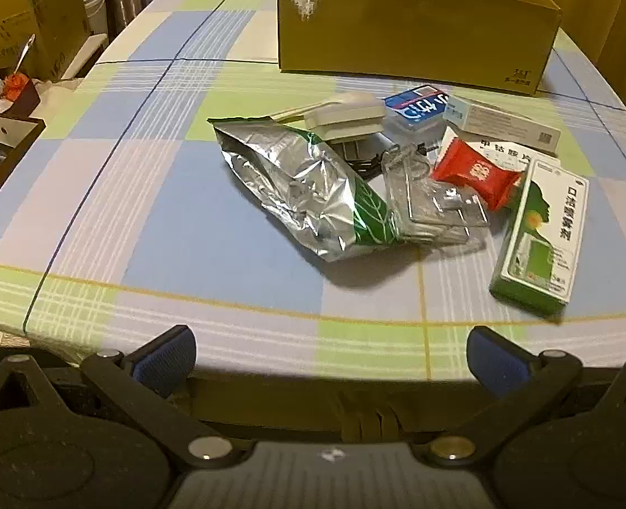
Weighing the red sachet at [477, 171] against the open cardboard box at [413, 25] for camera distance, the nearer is the red sachet.
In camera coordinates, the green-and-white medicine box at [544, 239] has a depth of 27.2 cm.
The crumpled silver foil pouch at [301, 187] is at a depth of 30.3 cm.
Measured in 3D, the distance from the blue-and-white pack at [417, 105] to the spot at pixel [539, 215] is 16.8 cm.
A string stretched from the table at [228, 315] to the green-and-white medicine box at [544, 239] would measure 23.3 cm.
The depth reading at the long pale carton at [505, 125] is 34.8 cm.
